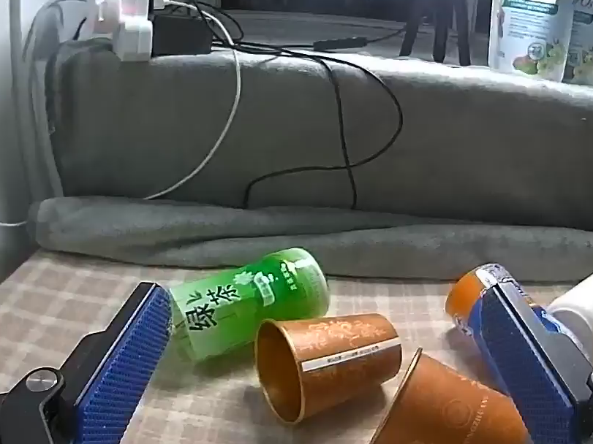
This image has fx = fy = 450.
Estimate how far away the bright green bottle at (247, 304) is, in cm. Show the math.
Actual span ~ 4.9 cm
Endpoints: (235, 268), (256, 331)
Span in pixels = sqrt((256 - 235)**2 + (331 - 268)**2) = 66 px
Distance = focal length * actual span / span in pixels = 450 * 4.9 / 66 = 33.4 cm
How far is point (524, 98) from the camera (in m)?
0.417
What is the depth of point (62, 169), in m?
0.443
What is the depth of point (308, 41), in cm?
115.4
